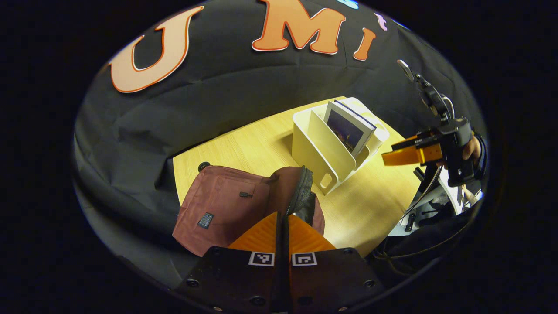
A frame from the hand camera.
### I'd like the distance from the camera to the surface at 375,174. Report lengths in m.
0.499m

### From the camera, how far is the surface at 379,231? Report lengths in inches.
14.3in

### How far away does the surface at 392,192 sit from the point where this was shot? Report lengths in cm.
44.6cm

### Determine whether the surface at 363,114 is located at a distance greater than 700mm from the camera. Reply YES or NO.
NO

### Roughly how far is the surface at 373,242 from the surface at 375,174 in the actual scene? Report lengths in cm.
33.3cm

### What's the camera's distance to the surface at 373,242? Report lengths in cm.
34.1cm

